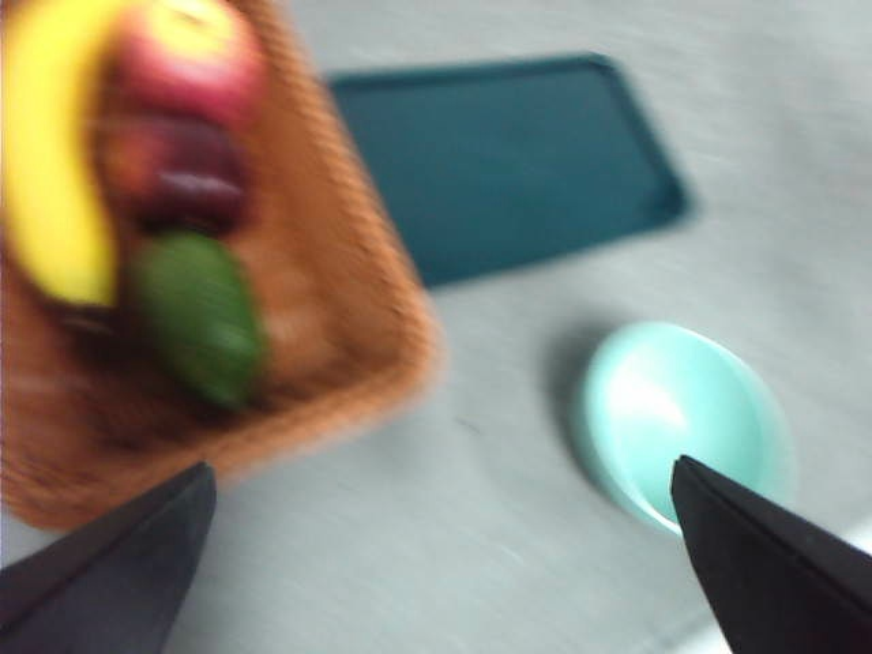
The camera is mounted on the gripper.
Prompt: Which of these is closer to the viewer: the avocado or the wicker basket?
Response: The avocado.

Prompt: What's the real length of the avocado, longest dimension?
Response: Approx. 9.1 centimetres.

